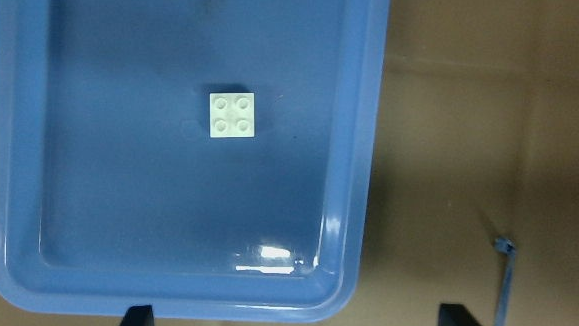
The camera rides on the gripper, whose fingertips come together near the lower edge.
how much distance between gripper fingers and the blue tray at pixel <137, 8>
(in meters) Answer: 0.290 m
